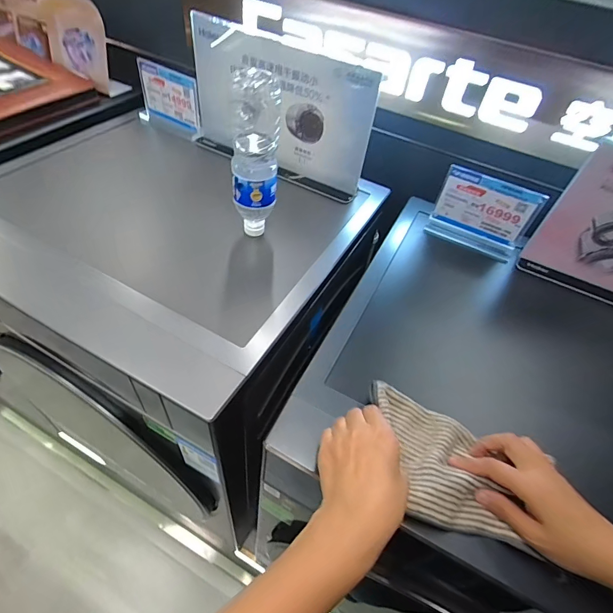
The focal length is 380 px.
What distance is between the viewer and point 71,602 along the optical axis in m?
1.14

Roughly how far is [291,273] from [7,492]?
52.16 inches

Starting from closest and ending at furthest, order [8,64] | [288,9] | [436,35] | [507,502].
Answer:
[507,502]
[436,35]
[288,9]
[8,64]

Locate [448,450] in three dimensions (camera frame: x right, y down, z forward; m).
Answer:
(0.148, 0.150, 0.394)

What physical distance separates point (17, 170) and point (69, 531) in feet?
3.79

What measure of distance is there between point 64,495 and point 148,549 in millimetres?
358

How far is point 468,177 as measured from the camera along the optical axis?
61.6 cm

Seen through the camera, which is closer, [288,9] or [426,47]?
[426,47]

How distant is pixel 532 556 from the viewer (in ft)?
1.09

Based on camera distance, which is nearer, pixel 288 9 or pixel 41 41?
pixel 288 9

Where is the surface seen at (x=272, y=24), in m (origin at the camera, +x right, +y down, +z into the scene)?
(-0.068, -0.567, 0.763)

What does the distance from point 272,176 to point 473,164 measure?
45.8cm

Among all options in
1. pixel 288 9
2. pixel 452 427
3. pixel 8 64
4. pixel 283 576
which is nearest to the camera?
pixel 283 576

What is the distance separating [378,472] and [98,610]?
52.01 inches

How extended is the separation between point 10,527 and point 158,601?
0.56m

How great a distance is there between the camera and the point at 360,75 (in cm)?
57.9

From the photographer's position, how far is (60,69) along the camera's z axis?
2.936 ft

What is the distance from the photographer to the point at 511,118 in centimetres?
70.5

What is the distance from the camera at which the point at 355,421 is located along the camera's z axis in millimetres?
359

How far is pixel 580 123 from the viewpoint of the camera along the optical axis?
2.163ft

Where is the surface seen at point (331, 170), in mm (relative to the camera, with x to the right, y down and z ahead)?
(47, -252, 703)

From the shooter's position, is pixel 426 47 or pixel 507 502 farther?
pixel 426 47

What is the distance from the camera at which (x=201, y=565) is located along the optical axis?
1215 millimetres
